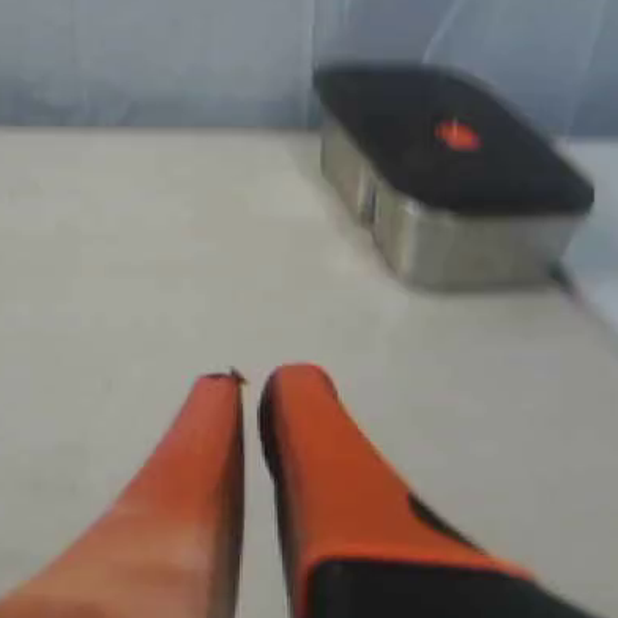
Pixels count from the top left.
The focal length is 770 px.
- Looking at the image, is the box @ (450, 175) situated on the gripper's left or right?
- The box is positioned to the gripper's right.
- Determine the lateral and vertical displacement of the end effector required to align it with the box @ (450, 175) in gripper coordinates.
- Aligning the claw with the box @ (450, 175) in the gripper's frame takes 128 mm to the right and 75 mm down.
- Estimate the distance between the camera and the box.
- The camera sees the box at a depth of 500 mm.
